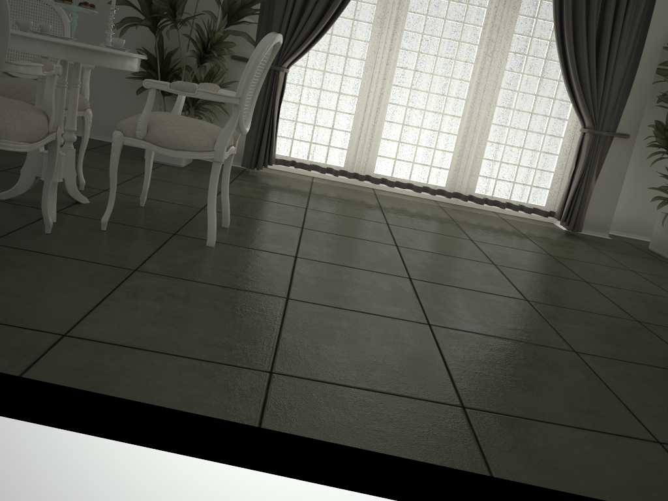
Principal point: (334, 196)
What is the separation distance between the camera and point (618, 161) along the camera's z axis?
17.3 ft

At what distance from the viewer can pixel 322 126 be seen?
5180mm

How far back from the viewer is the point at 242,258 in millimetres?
2696

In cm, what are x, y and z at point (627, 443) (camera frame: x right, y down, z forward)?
(87, 74, 171)

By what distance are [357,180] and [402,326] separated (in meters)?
3.35

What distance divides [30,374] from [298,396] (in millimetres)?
693

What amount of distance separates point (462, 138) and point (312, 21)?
1.67 meters

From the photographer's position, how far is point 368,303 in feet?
8.02

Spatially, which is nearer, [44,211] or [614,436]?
[614,436]

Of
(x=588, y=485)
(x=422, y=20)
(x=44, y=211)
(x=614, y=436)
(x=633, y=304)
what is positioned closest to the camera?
(x=588, y=485)

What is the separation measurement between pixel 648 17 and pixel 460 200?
223 centimetres

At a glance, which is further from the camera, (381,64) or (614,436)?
(381,64)

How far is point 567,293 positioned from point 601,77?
8.07 feet

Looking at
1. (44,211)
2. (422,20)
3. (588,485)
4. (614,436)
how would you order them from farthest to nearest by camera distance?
(422,20) → (44,211) → (614,436) → (588,485)

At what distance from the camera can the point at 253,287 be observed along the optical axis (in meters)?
2.36

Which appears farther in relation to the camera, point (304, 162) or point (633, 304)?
point (304, 162)

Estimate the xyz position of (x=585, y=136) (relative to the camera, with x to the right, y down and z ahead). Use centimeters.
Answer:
(217, -52, 497)

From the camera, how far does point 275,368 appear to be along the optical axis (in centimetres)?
174

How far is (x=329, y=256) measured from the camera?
118 inches

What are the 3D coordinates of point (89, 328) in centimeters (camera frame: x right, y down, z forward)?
(-75, 40, 175)

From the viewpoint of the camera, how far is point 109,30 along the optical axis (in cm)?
291

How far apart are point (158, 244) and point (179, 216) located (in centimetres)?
56

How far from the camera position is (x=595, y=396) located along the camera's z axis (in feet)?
6.52
